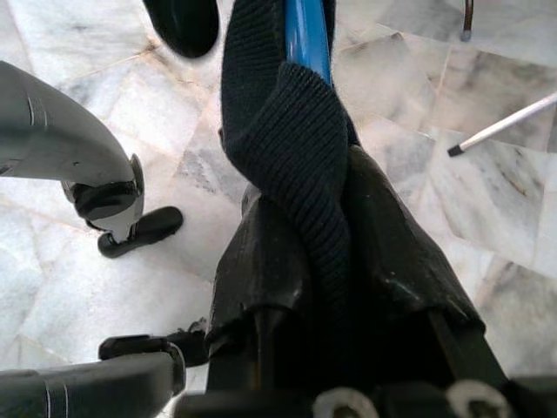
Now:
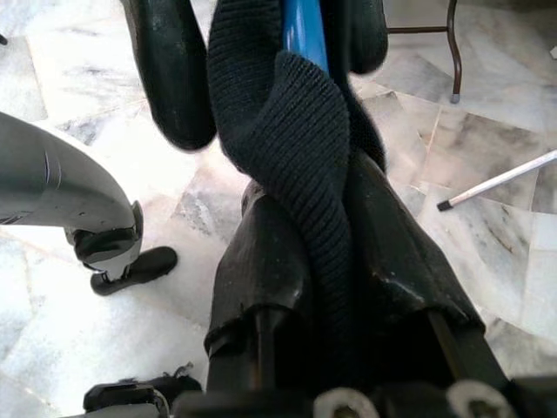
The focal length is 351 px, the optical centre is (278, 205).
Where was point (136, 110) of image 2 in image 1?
[128, 67]
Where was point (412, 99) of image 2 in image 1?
[420, 40]
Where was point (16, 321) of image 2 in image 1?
[29, 287]
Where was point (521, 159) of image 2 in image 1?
[536, 98]
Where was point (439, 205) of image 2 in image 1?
[449, 151]
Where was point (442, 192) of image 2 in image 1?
[453, 136]
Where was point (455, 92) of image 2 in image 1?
[466, 29]
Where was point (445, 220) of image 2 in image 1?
[455, 166]
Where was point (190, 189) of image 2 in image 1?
[191, 147]
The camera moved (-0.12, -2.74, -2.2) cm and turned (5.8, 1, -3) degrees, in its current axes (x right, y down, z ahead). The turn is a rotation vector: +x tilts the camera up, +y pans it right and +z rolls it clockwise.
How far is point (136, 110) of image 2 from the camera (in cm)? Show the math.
Match in image 1: (128, 67)
Lens distortion: small
Without the rotation = (128, 67) rotated by (-5.8, -1, 3) degrees = (132, 98)
Shift in y = 98 − 110 = -12 px
Pixels from centre = 98 − 205 = -107 px
Depth = (focal length × move down − pixels from centre × move ahead) ÷ shift = (351 × (-2.74) − (-107) × (-2.2)) ÷ (-12) = (-961.74 − 235.4) ÷ (-12) = -1197.14 ÷ (-12) = 99.8 cm
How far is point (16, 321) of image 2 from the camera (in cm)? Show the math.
Match in image 1: (29, 287)
Lens distortion: small
Without the rotation = (29, 287) rotated by (-5.8, -1, 3) degrees = (7, 313)
Shift in x = 7 − 16 = -9 px, too small to triangulate
Depth ≈ 76.3 cm
